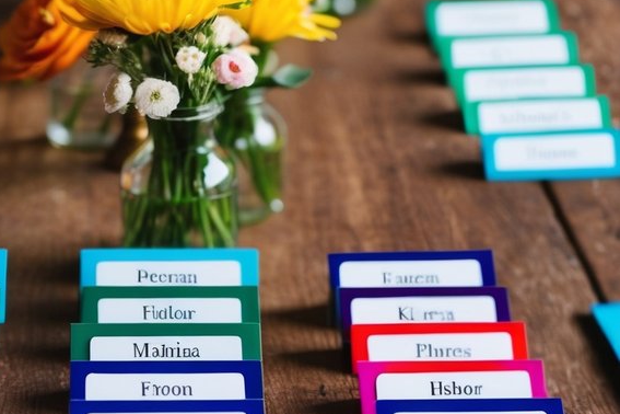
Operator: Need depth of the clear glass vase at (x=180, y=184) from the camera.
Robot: 115.5 centimetres
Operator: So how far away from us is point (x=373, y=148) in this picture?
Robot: 133.9 centimetres
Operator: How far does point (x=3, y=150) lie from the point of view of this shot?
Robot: 133.4 centimetres
